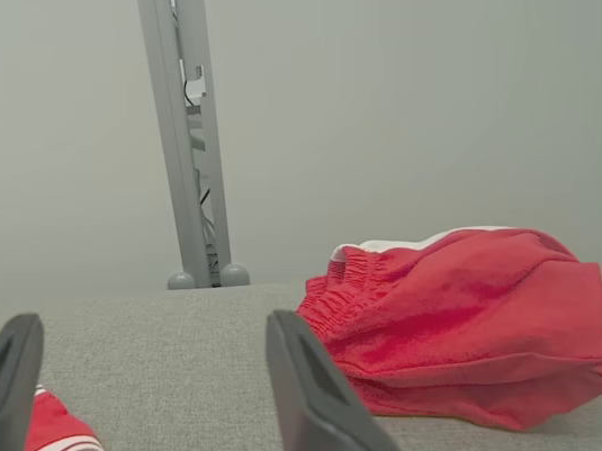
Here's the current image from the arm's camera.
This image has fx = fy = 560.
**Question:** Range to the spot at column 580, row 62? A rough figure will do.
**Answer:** That's 26 in.

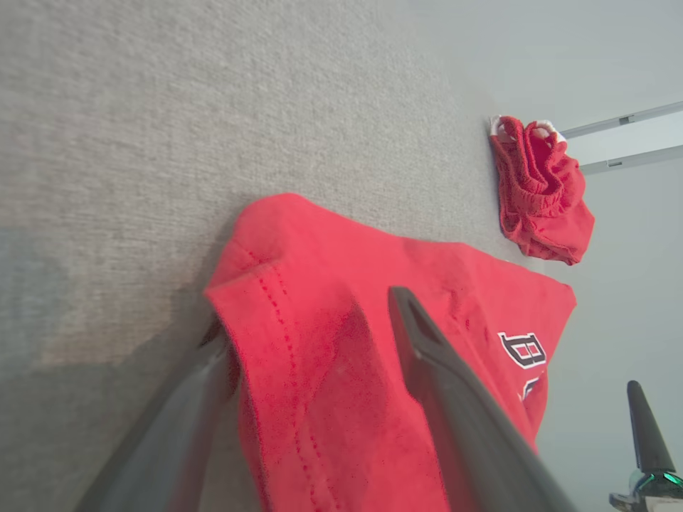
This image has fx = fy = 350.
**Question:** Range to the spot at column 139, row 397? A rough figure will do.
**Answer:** That's 4 in.

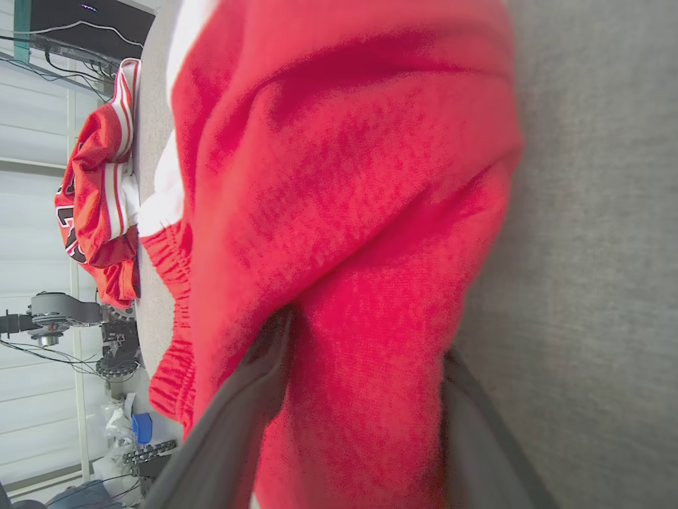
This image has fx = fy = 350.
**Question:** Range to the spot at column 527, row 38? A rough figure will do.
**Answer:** That's 3 in.

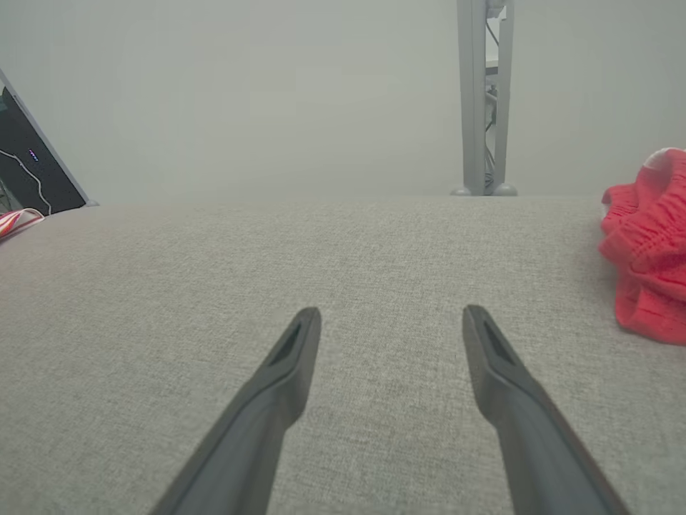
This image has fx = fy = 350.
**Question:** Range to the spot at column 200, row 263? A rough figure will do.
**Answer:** That's 11 in.

